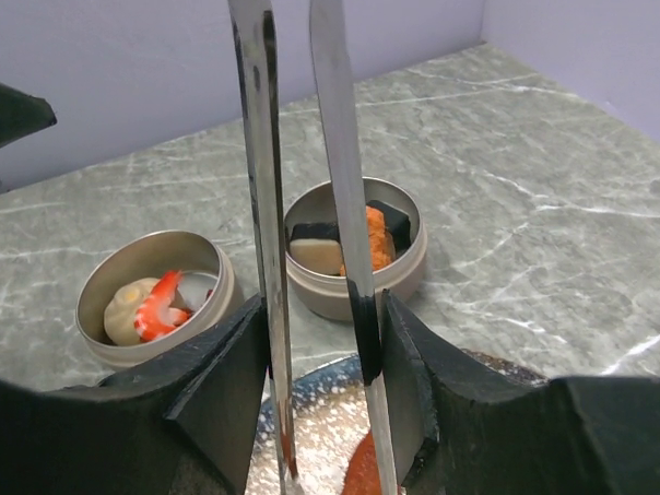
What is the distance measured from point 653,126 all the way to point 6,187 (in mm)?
765

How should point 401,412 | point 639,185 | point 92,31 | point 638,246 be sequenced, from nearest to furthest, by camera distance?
1. point 401,412
2. point 638,246
3. point 639,185
4. point 92,31

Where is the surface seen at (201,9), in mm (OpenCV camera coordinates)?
(-151, -279, 505)

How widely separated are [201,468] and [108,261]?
0.989 feet

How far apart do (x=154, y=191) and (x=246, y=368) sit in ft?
1.40

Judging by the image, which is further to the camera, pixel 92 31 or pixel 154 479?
pixel 92 31

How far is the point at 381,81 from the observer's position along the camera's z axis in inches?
23.11

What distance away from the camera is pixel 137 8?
1.585ft

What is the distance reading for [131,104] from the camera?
1.793 ft

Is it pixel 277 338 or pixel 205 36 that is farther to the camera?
pixel 205 36

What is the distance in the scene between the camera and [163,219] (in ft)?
1.49

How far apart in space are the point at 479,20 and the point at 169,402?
71.5 cm

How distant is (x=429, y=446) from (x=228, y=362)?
1.88 inches

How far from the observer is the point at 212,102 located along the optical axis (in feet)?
1.89

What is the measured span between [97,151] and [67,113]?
5.8cm

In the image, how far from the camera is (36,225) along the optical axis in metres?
0.48

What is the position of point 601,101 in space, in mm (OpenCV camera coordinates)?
(309, -166, 478)

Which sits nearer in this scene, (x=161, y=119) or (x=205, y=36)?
(x=205, y=36)

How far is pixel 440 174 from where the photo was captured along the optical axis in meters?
0.44

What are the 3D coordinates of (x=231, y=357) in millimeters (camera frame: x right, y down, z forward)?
(-22, 25, 97)

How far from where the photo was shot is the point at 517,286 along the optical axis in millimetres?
332

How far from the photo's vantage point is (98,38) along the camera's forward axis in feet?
1.61

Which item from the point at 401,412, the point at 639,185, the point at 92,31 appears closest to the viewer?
the point at 401,412
